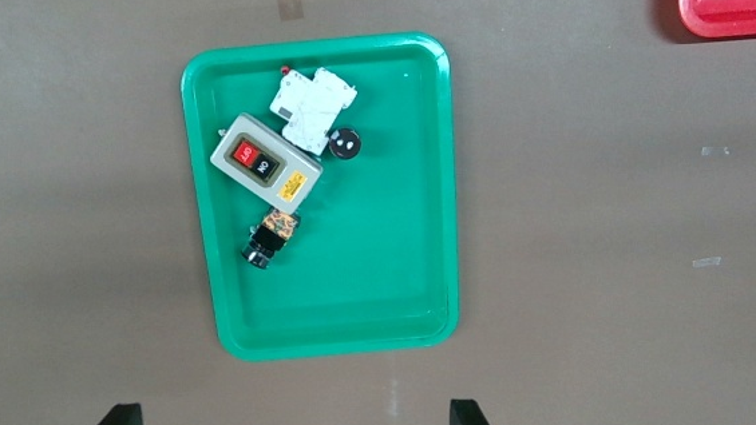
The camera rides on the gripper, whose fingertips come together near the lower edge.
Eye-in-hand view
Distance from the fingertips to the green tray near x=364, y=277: 420 mm.
